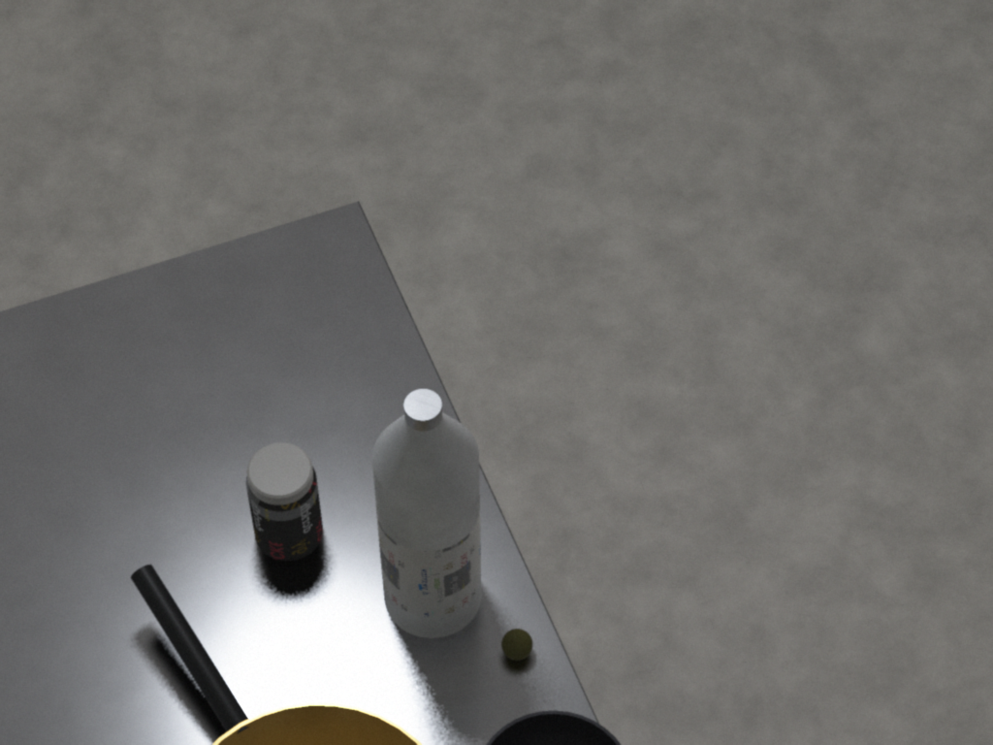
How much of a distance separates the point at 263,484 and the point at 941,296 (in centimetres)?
136.8

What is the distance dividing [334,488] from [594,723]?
0.358 meters

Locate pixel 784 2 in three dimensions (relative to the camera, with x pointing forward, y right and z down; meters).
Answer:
(3.462, 0.420, -0.541)

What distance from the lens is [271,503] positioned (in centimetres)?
207.3

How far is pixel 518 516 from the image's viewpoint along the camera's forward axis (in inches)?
117.04

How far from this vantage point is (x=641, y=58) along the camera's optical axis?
3401 mm

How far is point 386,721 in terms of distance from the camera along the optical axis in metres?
2.016

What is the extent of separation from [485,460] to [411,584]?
38.91 inches

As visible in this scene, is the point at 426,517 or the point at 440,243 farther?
the point at 440,243

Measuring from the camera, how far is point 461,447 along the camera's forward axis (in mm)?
1919

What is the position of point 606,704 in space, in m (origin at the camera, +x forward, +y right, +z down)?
(2.826, 0.131, 0.396)

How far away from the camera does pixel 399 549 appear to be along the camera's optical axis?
1995 millimetres

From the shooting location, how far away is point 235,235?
10.578ft

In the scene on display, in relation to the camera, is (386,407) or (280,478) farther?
(386,407)

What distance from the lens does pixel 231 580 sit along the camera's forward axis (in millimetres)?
2145

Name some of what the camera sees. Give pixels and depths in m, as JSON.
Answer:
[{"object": "jar", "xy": [284, 502], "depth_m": 2.070}, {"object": "bottle", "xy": [429, 519], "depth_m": 1.940}]

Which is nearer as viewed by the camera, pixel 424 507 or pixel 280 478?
pixel 424 507

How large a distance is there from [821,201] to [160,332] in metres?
1.244
